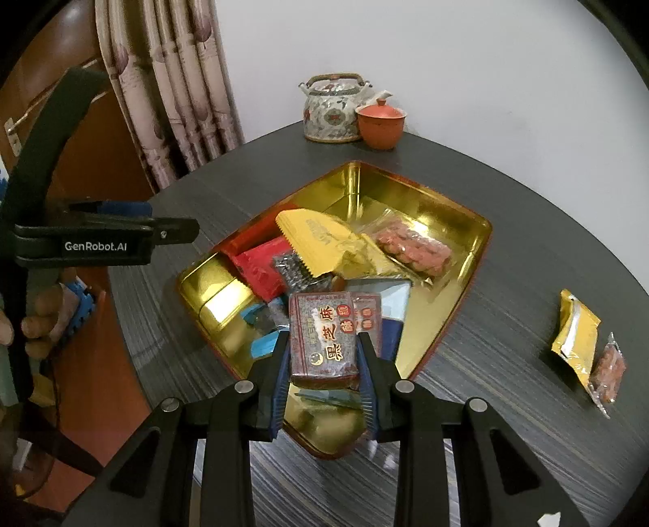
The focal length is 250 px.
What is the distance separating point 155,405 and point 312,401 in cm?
13.8

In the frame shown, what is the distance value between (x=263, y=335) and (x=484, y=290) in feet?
0.673

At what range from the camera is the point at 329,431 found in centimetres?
14.6

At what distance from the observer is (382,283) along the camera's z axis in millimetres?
181

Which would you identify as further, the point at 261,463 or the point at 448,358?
the point at 448,358

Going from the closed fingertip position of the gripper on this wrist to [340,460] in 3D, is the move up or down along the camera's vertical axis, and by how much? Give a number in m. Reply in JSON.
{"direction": "down", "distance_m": 0.087}

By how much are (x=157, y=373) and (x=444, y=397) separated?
0.239 meters

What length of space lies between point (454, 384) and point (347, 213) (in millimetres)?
206

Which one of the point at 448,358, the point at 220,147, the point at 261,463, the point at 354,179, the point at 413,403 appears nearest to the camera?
the point at 413,403

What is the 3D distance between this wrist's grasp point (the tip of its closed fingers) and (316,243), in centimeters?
6.3

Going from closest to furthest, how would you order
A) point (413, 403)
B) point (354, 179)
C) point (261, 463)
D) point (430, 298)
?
point (413, 403)
point (261, 463)
point (430, 298)
point (354, 179)

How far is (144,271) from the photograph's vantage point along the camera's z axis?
254 mm

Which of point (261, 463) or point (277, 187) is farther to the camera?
point (277, 187)

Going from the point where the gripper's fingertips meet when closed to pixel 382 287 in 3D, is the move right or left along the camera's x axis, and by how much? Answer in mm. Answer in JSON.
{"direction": "right", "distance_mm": 44}

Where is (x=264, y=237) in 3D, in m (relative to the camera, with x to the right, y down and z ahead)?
(-0.055, -0.036, 0.232)

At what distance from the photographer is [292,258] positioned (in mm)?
167

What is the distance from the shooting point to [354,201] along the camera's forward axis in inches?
11.40

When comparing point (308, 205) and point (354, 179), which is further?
point (354, 179)

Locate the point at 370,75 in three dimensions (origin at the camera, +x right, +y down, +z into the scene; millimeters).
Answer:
(103, -429, 402)

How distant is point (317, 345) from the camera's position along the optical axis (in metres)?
0.105

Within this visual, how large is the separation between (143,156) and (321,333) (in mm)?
992

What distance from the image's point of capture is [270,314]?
18.0 cm

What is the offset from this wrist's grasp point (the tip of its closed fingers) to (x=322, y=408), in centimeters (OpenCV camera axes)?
(-0.1, 5.6, 2.7)

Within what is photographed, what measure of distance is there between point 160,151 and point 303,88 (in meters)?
0.667

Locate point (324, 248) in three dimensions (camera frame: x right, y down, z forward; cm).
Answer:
(0.1, -1.6, 15.1)

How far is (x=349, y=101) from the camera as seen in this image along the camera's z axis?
1.185 feet

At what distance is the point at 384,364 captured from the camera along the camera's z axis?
0.089m
